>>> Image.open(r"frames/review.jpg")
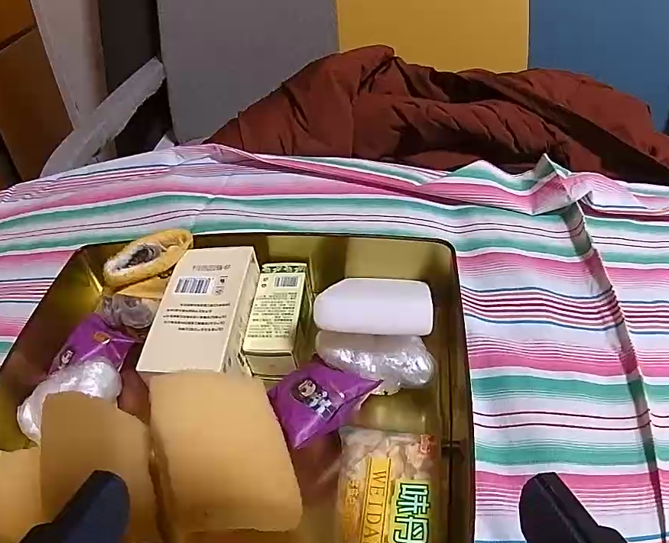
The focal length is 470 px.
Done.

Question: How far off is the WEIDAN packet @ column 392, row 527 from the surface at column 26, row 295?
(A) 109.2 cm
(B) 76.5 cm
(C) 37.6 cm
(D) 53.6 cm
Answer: C

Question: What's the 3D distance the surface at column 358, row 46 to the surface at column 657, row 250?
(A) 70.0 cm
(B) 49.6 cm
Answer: A

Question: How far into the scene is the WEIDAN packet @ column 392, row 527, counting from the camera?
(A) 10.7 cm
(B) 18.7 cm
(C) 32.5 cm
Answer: B

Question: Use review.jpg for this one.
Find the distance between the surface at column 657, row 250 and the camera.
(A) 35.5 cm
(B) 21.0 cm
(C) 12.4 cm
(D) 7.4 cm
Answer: A

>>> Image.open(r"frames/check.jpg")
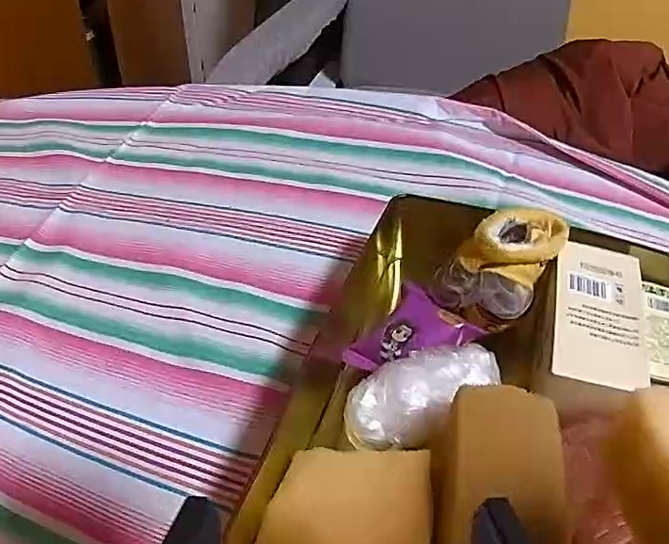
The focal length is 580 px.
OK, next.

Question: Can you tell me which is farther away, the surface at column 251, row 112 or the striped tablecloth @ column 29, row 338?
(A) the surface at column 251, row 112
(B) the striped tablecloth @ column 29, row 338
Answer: A

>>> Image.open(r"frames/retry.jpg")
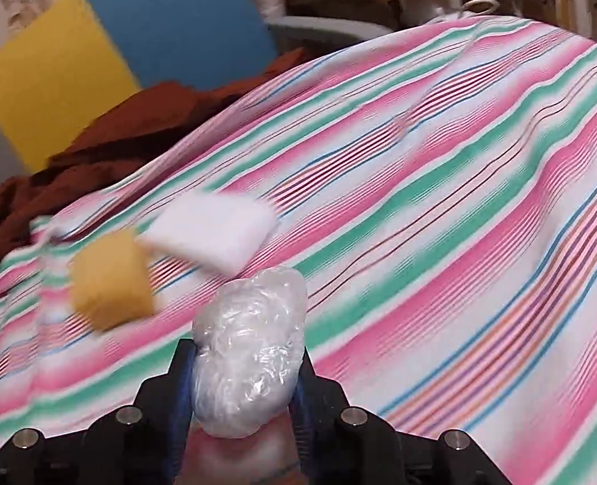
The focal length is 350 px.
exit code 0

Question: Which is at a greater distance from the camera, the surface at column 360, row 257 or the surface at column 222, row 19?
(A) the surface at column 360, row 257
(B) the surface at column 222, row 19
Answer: B

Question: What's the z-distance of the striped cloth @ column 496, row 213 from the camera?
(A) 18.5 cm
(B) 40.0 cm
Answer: A

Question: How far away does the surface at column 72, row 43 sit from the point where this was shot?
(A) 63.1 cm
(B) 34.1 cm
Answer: A

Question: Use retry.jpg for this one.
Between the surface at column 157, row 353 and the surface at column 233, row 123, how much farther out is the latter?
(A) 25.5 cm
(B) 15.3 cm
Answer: B

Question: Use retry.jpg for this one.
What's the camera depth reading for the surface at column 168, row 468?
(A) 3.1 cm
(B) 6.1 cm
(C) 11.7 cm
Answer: B

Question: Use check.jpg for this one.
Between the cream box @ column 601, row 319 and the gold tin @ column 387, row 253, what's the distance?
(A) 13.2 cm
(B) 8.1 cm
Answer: A

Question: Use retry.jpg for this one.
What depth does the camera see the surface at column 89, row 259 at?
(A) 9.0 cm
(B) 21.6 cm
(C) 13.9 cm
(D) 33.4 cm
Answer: B

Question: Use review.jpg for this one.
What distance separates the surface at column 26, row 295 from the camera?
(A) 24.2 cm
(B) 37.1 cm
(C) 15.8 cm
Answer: B

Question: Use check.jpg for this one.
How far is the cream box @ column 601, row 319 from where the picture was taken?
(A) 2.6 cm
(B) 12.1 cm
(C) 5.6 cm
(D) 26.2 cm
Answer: D

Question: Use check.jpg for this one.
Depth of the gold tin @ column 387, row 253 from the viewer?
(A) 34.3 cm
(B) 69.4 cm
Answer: A

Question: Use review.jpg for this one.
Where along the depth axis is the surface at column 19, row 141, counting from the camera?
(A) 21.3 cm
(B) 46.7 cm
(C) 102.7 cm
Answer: C

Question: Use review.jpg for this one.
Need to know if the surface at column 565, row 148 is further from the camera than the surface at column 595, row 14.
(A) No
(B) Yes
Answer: A

